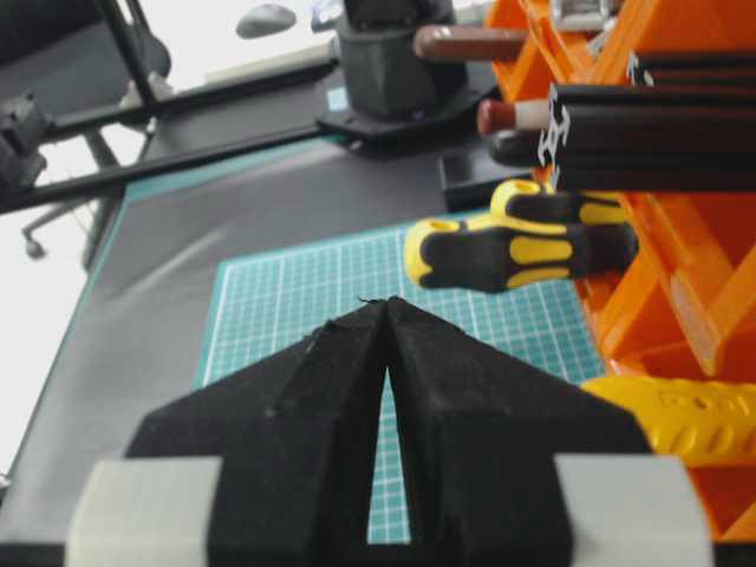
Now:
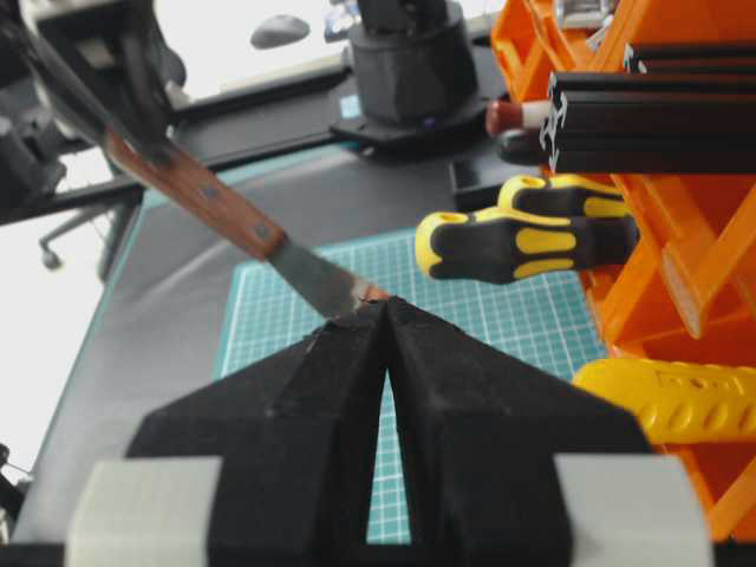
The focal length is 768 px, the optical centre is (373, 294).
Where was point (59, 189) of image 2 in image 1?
[39, 182]
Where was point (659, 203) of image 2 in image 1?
[667, 225]
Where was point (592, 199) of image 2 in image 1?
[588, 205]
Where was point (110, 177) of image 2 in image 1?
[92, 169]
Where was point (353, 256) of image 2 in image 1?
[340, 254]
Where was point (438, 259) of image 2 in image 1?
[429, 268]
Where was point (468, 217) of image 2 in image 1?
[459, 225]
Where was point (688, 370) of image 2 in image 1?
[690, 388]
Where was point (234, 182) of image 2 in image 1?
[217, 176]
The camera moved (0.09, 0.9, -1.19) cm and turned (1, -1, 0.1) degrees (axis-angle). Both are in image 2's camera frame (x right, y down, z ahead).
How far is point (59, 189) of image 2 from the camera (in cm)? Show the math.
Match in image 1: (39, 182)
Lens distortion: small
With the camera's turn undone = (39, 182) rotated by (-1, 1, -0.1) degrees = (55, 197)
Disparity in y = 197 - 189 = 8 px, too small to triangulate
Depth by eye ≈ 85.0 cm
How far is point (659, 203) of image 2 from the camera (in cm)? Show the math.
Match in image 1: (667, 225)
Lens distortion: small
With the camera's turn undone = (667, 225) rotated by (-1, 1, -0.1) degrees = (682, 238)
Disparity in y = 238 - 203 = 35 px
Pixels from centre = 238 - 294 = -56 px
Depth = (focal length · move down - pixels from centre · move ahead) / disparity = (768 · 0.9 - (-56) · (-1.19)) / 35 = (691.2 - 66.64) / 35 = 624.56 / 35 = 17.8 cm
